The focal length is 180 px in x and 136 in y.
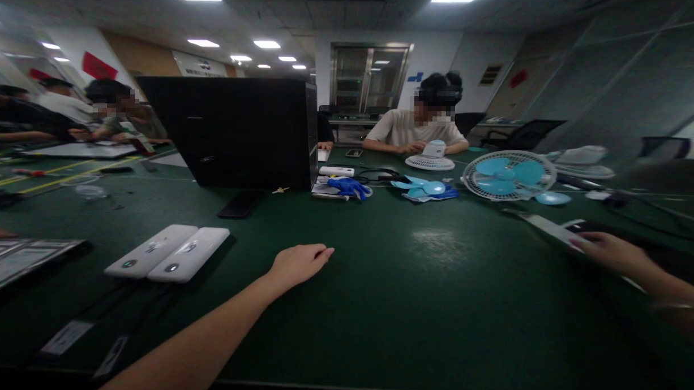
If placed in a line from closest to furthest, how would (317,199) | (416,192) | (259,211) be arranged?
(259,211) < (317,199) < (416,192)

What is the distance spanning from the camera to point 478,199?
2.178 ft

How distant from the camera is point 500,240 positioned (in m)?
0.472

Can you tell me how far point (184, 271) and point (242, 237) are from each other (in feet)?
0.432

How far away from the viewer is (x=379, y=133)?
1206 millimetres

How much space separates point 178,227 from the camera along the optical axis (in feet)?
1.282

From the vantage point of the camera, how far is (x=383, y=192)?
25.65 inches

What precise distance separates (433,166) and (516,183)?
0.302 metres

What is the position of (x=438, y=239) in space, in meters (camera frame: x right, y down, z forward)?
(0.221, 0.145, 0.470)

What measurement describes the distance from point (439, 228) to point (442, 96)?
0.883 m

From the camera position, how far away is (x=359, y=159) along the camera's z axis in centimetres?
98.9

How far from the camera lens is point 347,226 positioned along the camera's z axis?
48.7cm

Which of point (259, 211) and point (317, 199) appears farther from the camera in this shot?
point (317, 199)

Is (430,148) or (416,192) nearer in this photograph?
(416,192)

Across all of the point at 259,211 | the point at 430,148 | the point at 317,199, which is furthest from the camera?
the point at 430,148

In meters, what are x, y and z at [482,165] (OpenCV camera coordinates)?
(0.470, -0.140, 0.681)

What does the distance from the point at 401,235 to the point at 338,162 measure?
60.2cm

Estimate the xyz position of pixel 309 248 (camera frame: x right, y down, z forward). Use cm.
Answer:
(-7.1, 13.5, 34.2)

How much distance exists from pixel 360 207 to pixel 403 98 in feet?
19.254

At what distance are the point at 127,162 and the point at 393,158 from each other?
4.255ft

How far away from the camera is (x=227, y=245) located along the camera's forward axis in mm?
386

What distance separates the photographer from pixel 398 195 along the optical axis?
63.7 centimetres

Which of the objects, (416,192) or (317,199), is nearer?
(317,199)
